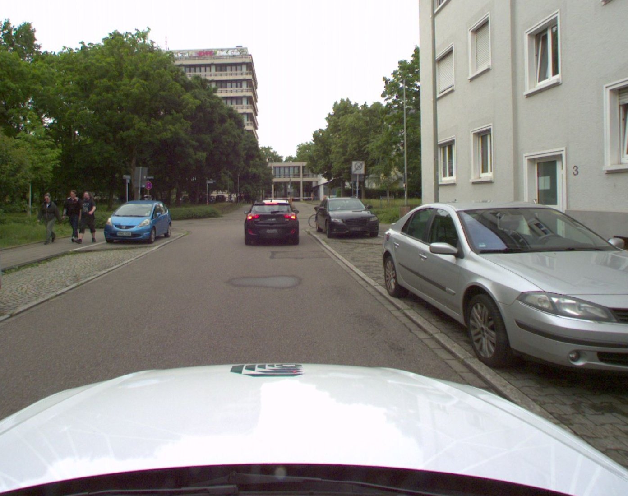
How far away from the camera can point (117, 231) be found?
14.4 metres

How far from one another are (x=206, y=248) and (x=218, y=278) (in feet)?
17.3

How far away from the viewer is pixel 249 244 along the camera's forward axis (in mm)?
14184

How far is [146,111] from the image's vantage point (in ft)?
103

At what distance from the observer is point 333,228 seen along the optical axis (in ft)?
49.8

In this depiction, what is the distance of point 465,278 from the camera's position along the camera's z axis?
4.46m

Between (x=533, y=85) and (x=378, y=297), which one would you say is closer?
(x=378, y=297)

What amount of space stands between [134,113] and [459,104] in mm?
25482

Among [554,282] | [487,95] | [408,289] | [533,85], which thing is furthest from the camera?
[487,95]

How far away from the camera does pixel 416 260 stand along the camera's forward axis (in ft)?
18.7

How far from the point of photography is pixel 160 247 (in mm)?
14634

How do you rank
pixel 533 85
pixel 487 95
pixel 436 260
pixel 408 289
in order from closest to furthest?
pixel 436 260 < pixel 408 289 < pixel 533 85 < pixel 487 95

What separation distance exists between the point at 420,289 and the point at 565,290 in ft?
7.39

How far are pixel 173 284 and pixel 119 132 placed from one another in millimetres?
29144

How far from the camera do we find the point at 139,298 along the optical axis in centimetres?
676

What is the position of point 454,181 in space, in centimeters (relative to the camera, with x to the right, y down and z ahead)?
(458, -225, 1512)

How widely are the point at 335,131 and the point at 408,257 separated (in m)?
55.1

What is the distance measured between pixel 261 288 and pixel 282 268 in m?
2.05

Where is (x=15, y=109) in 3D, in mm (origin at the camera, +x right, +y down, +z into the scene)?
(-24079, -10923, 31682)

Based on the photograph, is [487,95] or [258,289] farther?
[487,95]

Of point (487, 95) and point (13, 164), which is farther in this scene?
point (13, 164)

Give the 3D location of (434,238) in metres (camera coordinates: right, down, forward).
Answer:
(1.43, -0.14, 5.55)

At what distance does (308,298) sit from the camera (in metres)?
6.69
